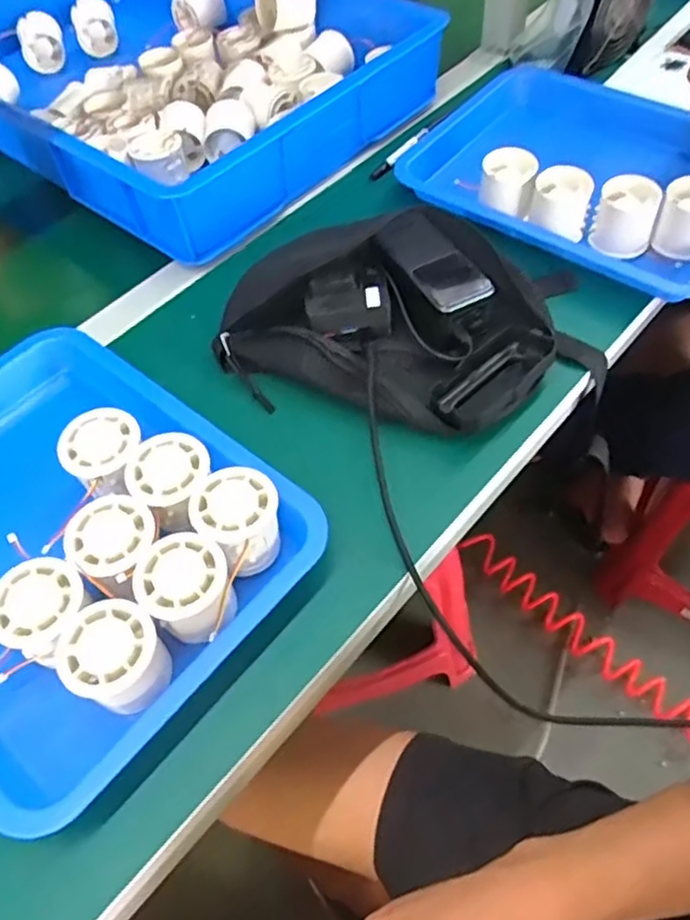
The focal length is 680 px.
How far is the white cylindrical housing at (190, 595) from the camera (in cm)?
44.8
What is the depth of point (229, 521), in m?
0.45
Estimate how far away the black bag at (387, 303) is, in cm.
57.4
